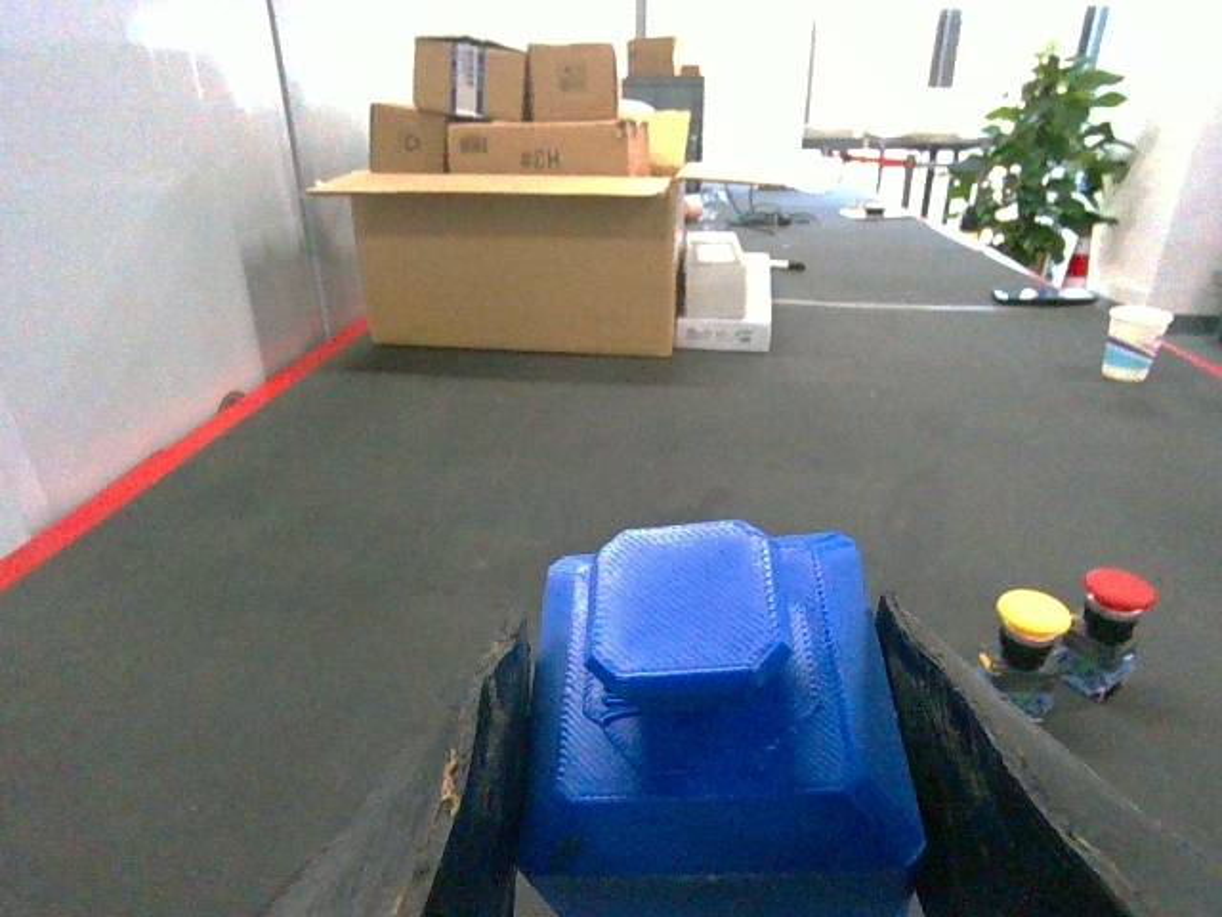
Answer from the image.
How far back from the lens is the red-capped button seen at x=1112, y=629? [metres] The depth is 0.473m.
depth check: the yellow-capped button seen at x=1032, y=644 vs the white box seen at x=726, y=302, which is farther I'd go with the white box.
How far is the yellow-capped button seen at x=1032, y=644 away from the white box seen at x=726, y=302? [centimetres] Roughly 78.0cm.
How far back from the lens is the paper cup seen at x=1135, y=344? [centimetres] I'd estimate 103.2cm.
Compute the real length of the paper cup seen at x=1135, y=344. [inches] About 4.0in, I think.
